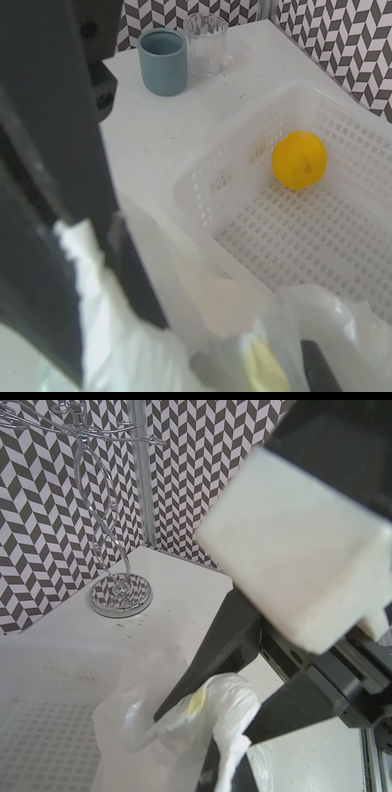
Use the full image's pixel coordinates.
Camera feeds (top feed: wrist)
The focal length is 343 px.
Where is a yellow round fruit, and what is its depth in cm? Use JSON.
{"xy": [299, 160], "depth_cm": 44.7}
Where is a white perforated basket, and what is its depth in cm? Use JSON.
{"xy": [376, 249], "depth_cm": 45.2}
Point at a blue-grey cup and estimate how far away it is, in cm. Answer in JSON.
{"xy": [162, 62], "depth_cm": 54.4}
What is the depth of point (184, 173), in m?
0.367
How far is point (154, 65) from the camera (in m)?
0.549
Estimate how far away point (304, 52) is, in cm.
72.5
